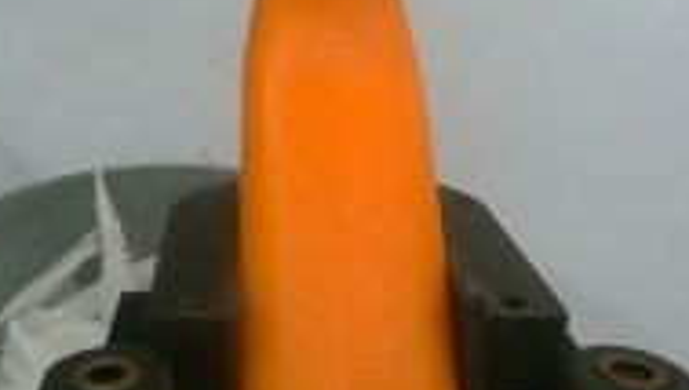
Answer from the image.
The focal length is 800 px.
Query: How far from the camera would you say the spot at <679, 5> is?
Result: 30.7 cm
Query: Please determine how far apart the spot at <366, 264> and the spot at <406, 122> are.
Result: 2.0 cm
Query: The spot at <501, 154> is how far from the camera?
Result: 26.5 cm
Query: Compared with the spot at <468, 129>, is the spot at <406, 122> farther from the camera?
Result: no
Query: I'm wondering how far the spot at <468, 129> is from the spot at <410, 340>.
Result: 19.9 cm
